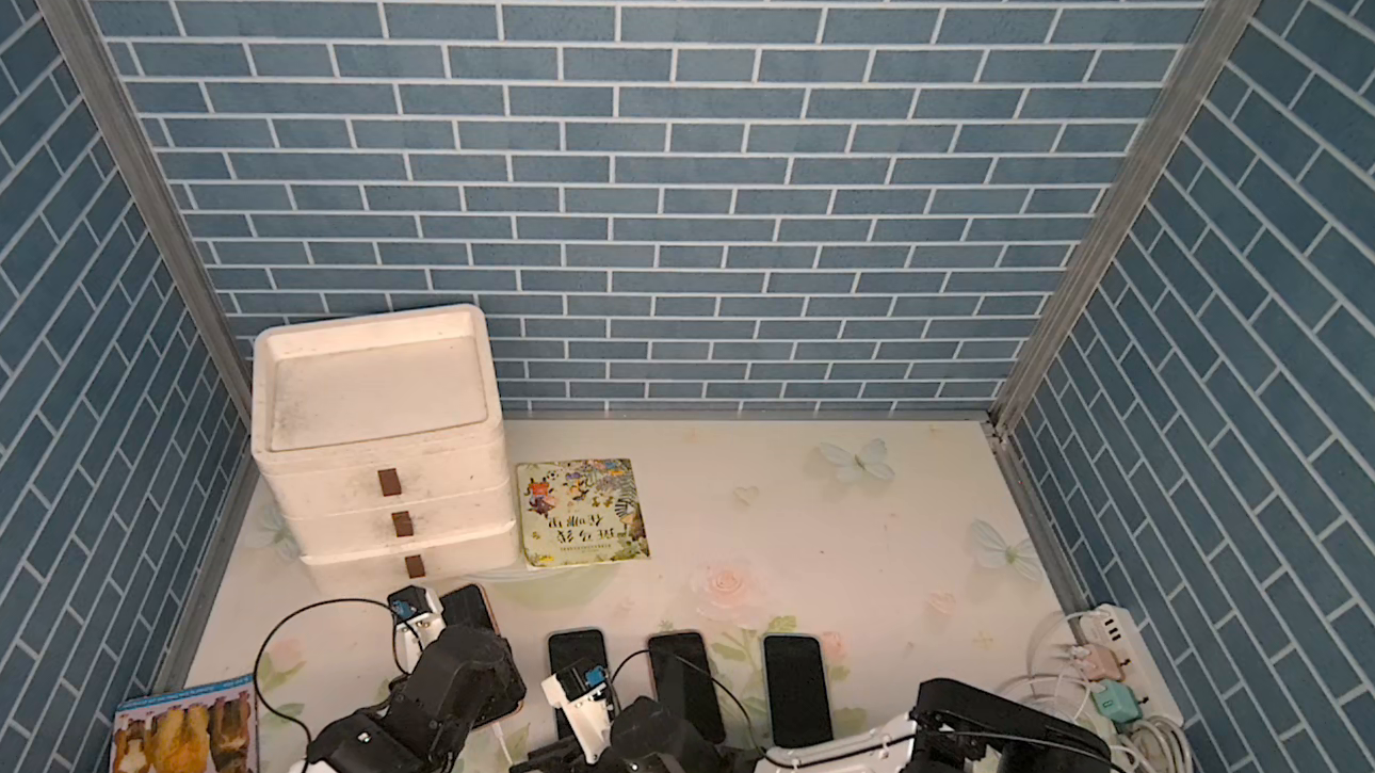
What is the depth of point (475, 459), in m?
0.89
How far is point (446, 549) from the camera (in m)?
0.99
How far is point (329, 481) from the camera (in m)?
0.87
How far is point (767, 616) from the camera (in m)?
1.01
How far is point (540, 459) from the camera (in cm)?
115.9
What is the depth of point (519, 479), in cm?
114.0
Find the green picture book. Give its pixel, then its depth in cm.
(582, 511), 111.4 cm
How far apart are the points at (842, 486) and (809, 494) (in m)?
0.05
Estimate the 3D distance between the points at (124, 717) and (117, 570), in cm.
16.8
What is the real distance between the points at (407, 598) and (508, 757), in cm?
20.9
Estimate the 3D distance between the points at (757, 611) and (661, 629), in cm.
12.9
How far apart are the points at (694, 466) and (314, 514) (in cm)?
54.5
